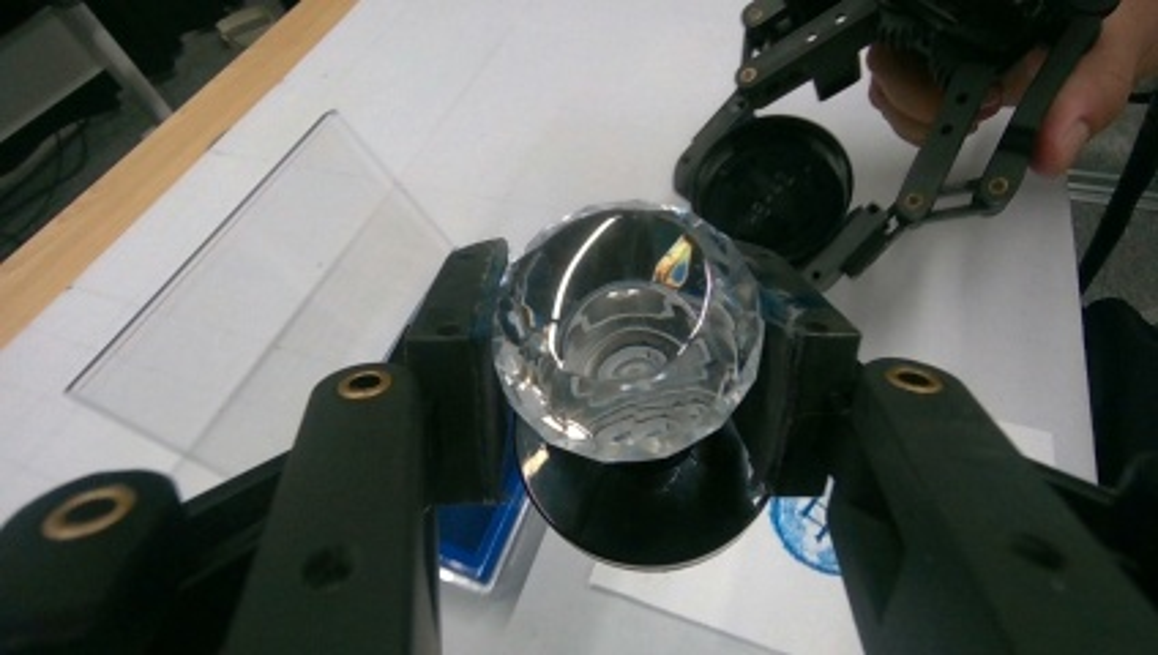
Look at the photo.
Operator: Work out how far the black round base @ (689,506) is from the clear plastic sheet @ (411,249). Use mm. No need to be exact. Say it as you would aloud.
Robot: Two hundred forty-nine millimetres.
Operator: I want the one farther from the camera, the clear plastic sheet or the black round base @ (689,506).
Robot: The clear plastic sheet.
